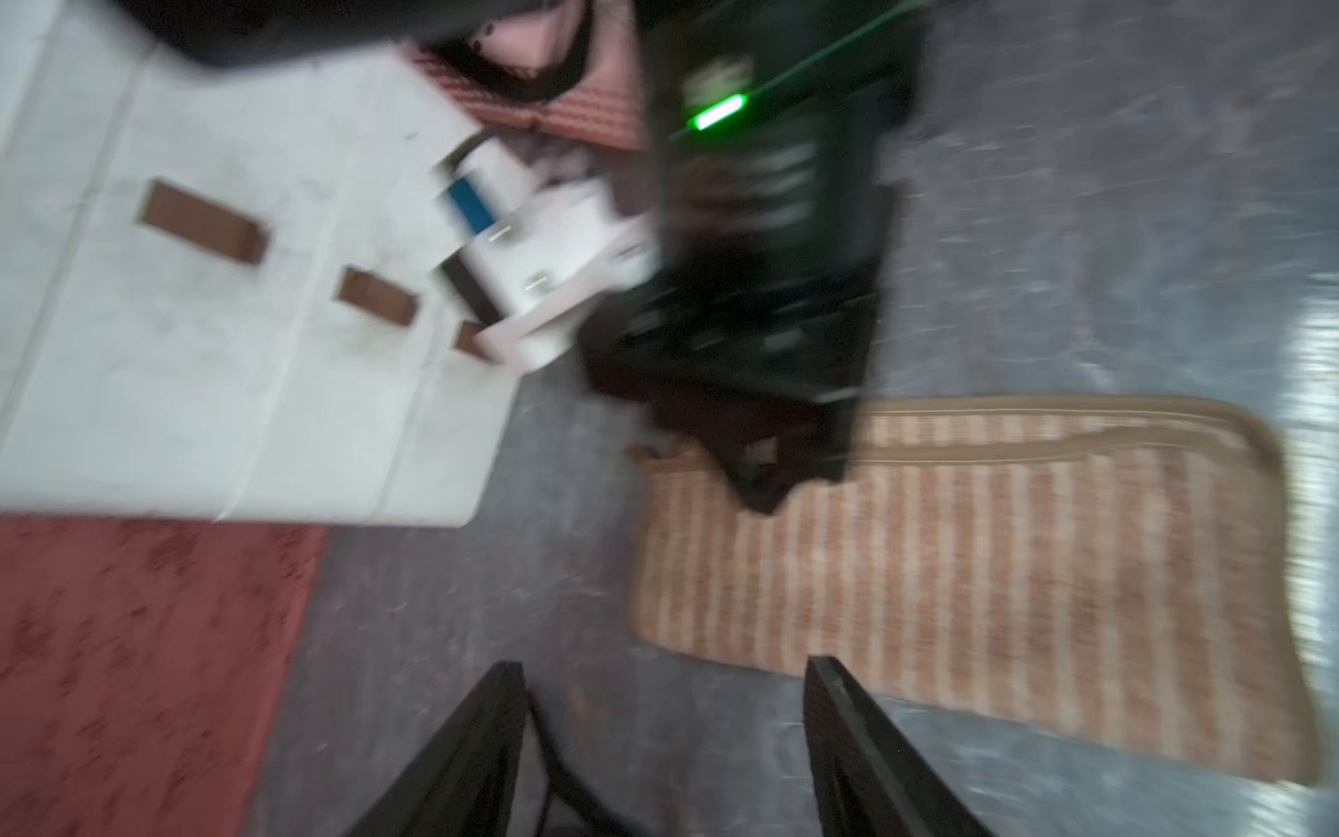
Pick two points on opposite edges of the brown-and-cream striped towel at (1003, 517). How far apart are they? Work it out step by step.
Actual size ≈ 13.0 cm
Opposite edges: (962, 709), (1030, 397)
Apparent size = √((1030 - 962)² + (709 - 397)²) = 319 px
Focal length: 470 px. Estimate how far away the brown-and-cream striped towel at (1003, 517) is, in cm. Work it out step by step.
Distance = focal length · actual size / apparent size = 470 · 13.0 / 319 = 19.2 cm
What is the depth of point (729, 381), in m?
0.09
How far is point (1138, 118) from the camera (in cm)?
20.9
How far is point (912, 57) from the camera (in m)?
0.07
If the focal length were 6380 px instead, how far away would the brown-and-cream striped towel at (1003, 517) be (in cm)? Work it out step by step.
Distance = focal length · actual size / apparent size = 6380 · 13.0 / 319 = 260.0 cm
